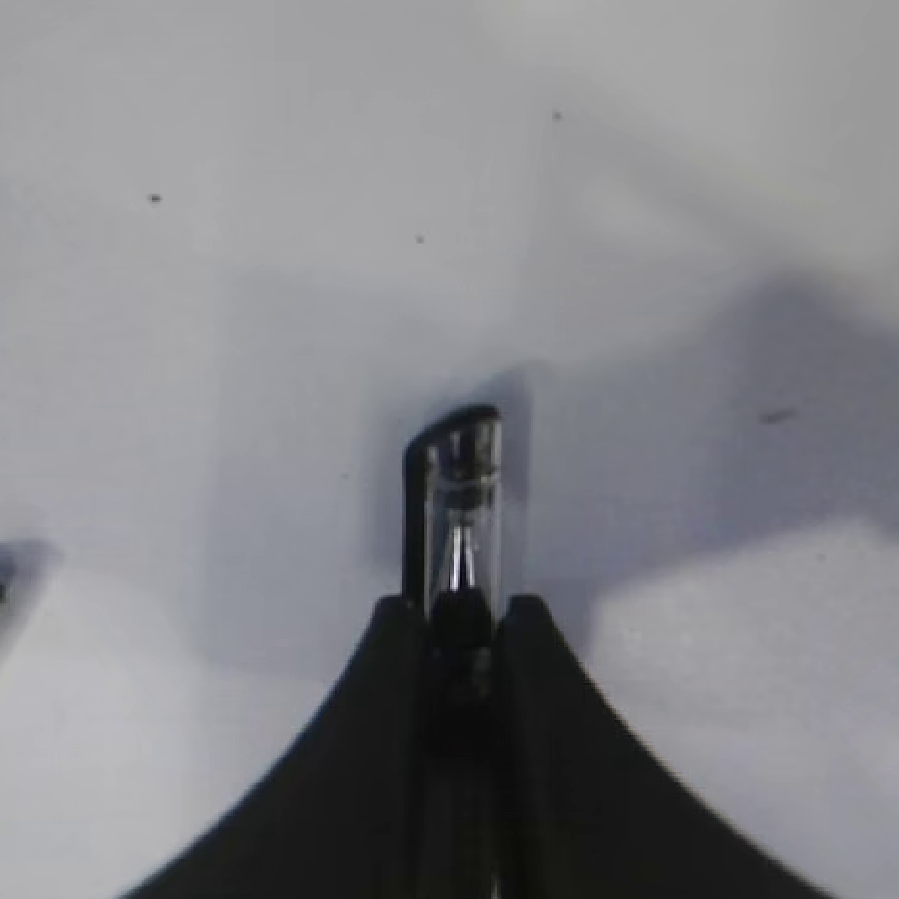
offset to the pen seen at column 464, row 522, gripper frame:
right 0.1 centimeters, up 1.4 centimeters, forward 0.2 centimeters
